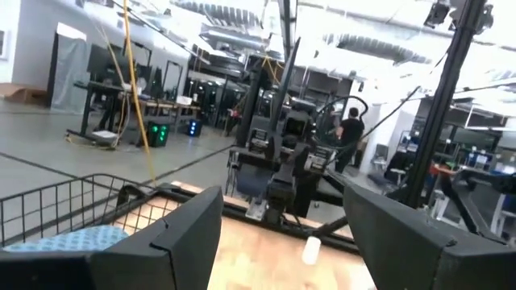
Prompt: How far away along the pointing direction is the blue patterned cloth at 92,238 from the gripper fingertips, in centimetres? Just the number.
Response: 24.4

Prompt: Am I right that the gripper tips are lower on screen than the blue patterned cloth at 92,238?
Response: no

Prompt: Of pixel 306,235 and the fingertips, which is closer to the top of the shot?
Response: the fingertips

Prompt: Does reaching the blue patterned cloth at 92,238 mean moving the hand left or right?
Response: left

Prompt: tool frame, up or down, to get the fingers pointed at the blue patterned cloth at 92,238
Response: down

